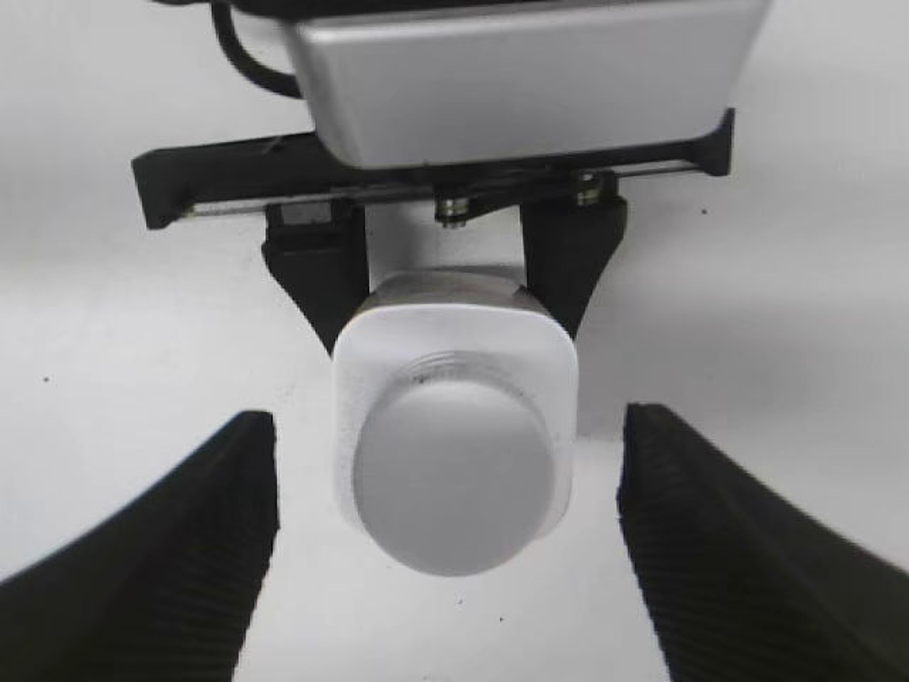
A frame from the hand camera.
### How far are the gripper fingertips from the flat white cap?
Distance from the claw tips to the flat white cap is estimated at 0.3 inches.

